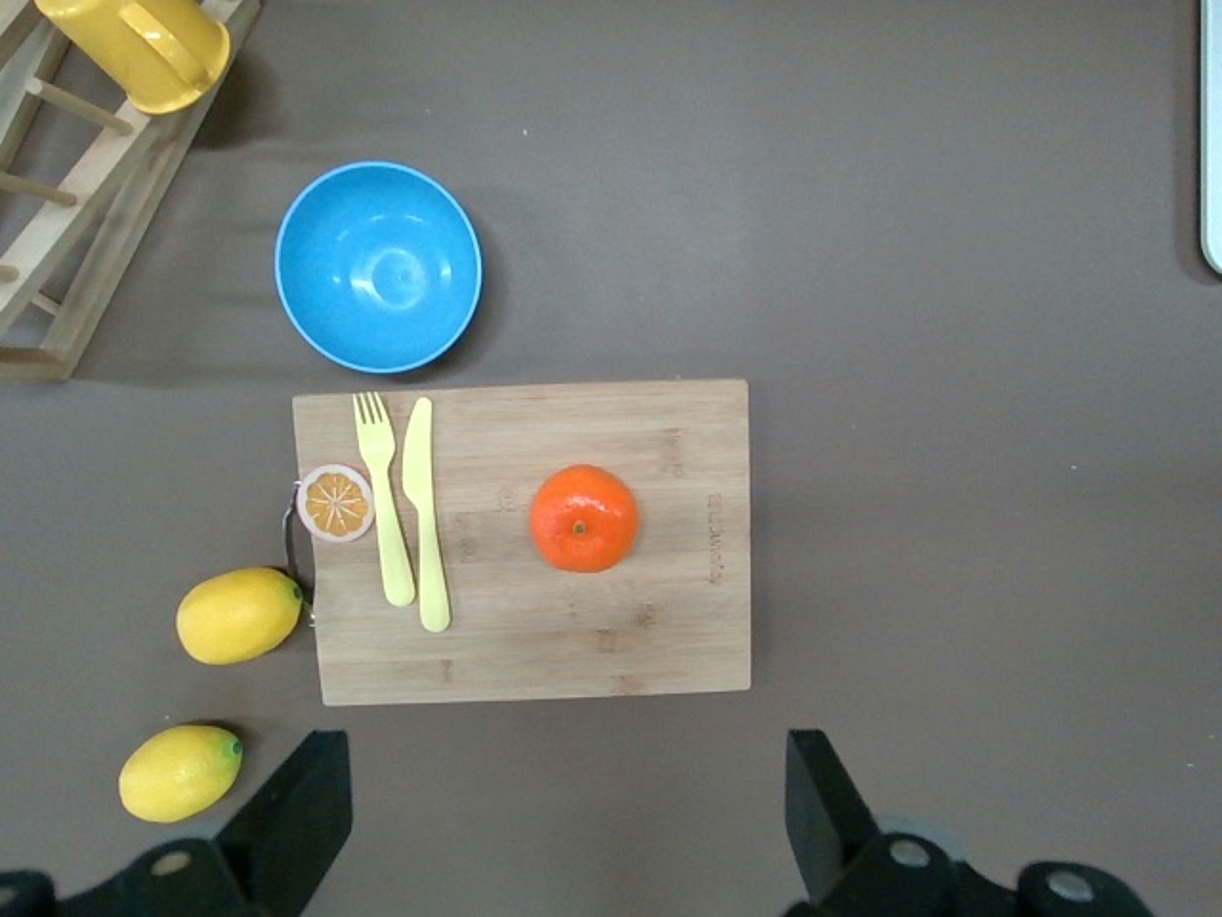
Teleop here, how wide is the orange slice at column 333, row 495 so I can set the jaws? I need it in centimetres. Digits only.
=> 5.5
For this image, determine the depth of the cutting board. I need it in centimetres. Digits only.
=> 55.9
